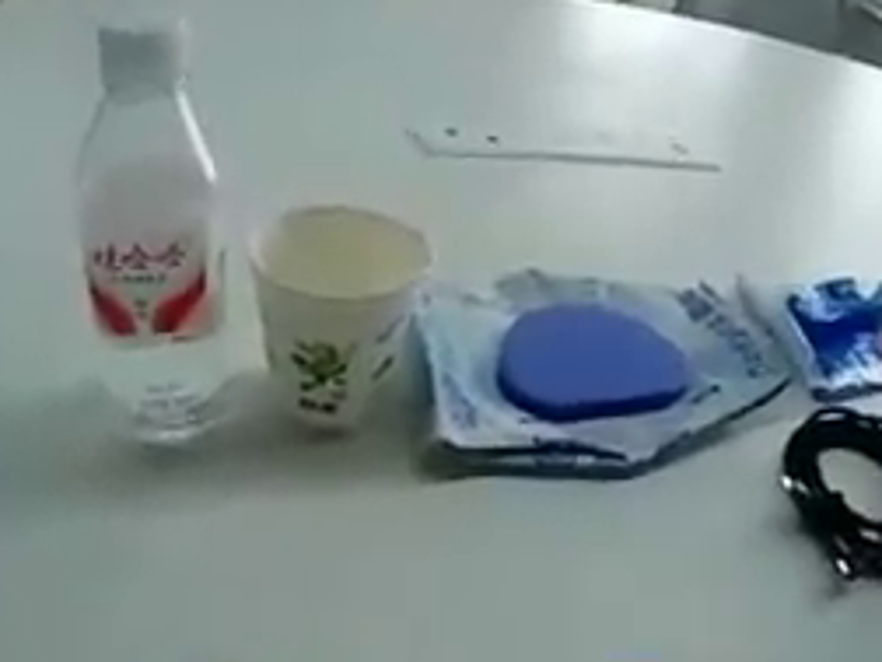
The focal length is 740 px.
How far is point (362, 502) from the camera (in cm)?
30.2
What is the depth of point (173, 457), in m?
0.30
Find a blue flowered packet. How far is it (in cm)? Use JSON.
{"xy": [855, 331], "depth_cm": 43.5}
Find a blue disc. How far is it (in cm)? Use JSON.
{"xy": [586, 369], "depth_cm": 36.6}
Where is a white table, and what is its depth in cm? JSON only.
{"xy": [446, 646], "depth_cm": 25.7}
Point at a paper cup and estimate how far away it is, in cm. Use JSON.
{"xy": [337, 309], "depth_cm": 28.0}
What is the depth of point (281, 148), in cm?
52.7
